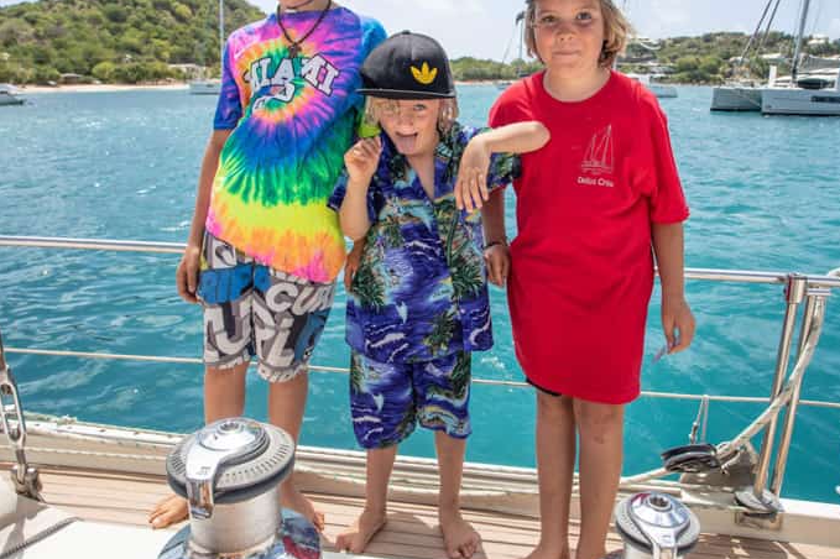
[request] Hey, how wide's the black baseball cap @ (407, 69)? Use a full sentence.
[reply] The true width of the black baseball cap @ (407, 69) is 0.19 m.
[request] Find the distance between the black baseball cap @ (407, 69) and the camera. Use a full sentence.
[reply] The distance between the lens and the black baseball cap @ (407, 69) is 1.52 m.
